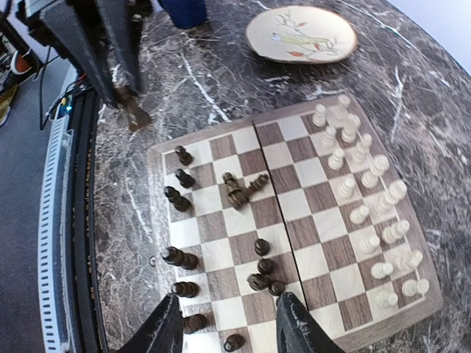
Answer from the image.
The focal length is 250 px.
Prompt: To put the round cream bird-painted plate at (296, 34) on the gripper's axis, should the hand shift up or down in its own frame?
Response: Shift up.

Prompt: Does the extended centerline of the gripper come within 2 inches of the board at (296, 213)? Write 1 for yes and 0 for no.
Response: 0

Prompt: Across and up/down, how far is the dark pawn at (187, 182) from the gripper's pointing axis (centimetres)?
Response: It's 4.7 centimetres left and 3.8 centimetres down in the gripper's frame.

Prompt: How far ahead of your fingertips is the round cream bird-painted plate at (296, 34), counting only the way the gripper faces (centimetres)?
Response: Around 40.6 centimetres forward.

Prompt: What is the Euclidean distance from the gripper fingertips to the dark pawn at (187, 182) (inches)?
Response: Distance is 7.8 inches.

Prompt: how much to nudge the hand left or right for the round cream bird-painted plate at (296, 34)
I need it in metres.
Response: I'd say 0.121 metres right.

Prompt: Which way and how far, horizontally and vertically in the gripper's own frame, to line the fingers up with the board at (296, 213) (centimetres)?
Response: To center the board at (296, 213) on the tool axis, the gripper moves 6.8 centimetres right and 5.3 centimetres down.

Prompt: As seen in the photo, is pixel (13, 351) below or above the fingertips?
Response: In the photo, pixel (13, 351) is below the fingertips.

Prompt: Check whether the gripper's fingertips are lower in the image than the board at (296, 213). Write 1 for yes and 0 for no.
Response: 1.

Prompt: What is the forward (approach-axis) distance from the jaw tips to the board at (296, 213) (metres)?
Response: 0.146 metres ahead.

